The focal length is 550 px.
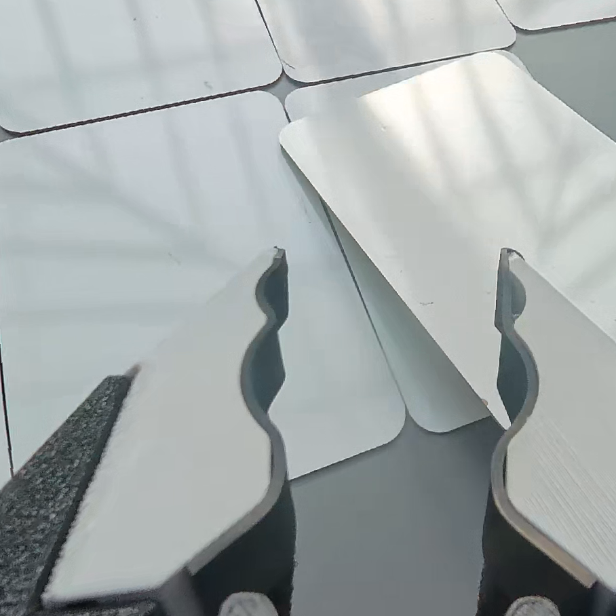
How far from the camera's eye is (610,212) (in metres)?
0.41

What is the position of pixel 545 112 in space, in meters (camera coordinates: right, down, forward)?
(0.213, -0.174, 0.460)

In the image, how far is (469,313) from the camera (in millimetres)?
377

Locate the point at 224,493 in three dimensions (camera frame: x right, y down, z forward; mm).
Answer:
(-10, 25, 75)

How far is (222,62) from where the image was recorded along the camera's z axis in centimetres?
49.7

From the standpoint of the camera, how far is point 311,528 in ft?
1.06

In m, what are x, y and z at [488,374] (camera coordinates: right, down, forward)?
(0.124, 0.045, 0.355)

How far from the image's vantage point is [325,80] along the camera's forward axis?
48.5 cm

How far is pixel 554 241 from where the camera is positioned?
1.310 ft

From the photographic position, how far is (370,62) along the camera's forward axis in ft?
1.62

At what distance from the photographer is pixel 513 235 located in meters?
0.40

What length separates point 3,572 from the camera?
0.228 feet
